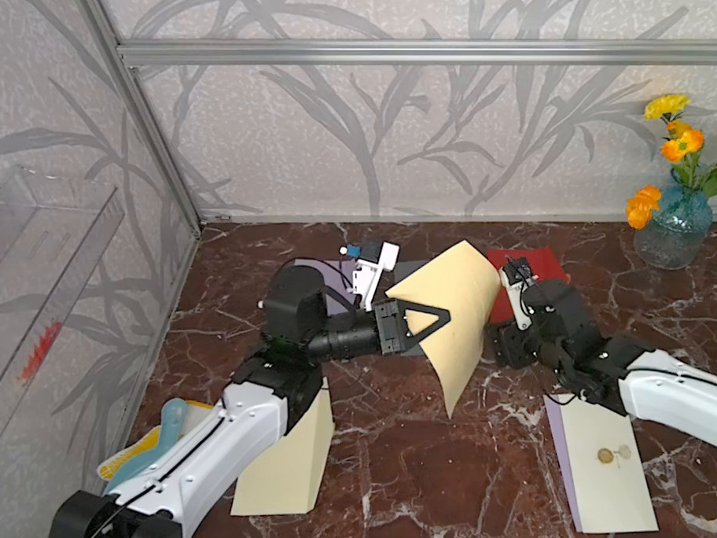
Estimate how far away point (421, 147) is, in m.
1.144
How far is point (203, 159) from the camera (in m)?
1.149
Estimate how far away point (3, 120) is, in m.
0.747
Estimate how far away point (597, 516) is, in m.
0.847
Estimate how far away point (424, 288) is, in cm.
74.3
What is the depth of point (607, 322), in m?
1.074
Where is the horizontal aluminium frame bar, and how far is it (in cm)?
(129, 53), 95.0 cm
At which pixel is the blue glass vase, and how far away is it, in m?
(678, 234), 1.075 m
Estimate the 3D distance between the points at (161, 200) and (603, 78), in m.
0.879
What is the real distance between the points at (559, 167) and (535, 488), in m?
0.628
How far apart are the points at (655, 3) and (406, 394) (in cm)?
75.7
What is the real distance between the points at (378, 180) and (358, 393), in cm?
45.1
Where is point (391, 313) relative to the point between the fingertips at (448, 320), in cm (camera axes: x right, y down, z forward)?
-6.6, -1.4, -6.4
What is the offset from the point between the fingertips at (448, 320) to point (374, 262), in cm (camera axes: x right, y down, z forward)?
-9.1, -7.4, -2.6
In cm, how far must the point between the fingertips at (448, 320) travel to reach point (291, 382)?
21.7
